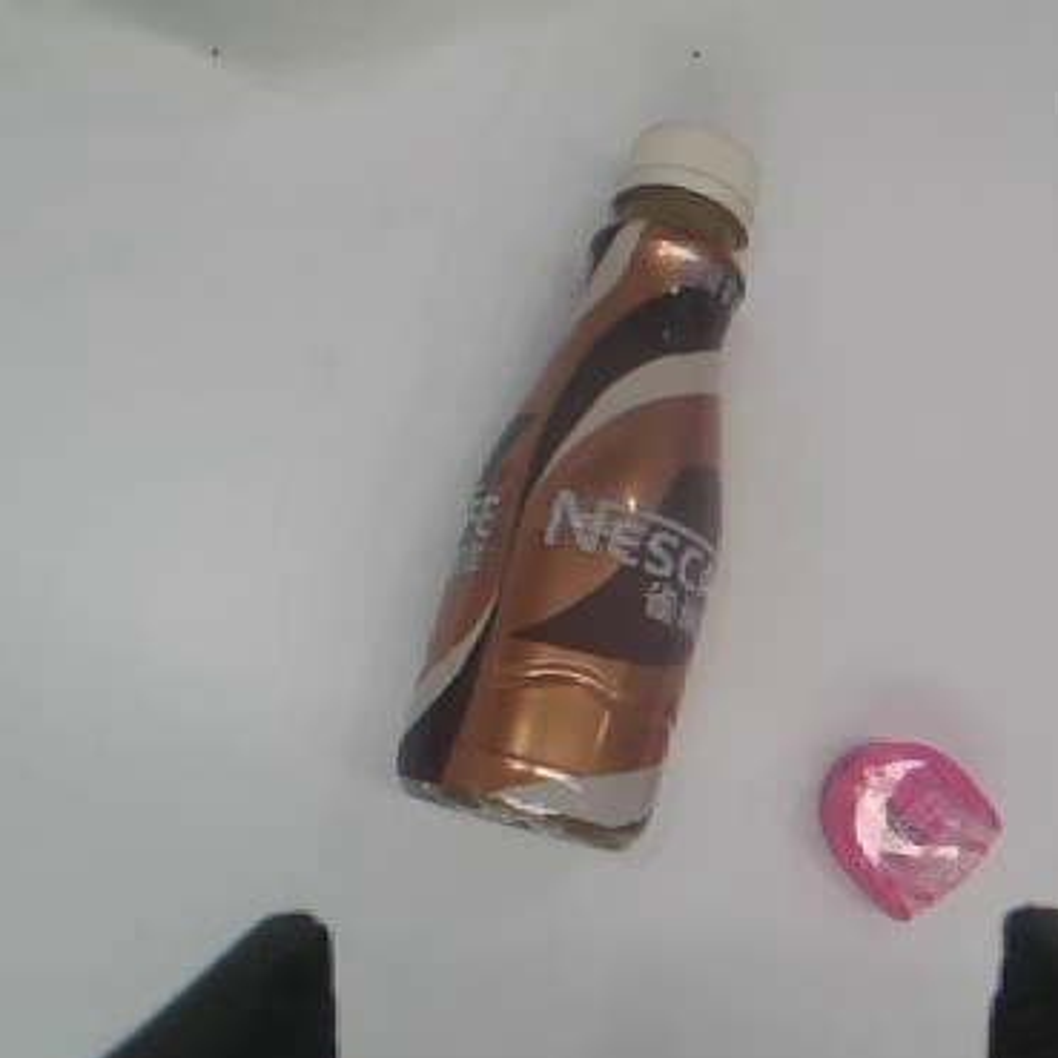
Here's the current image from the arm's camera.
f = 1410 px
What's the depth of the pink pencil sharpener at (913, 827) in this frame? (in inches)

13 inches

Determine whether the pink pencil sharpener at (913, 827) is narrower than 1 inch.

Nope

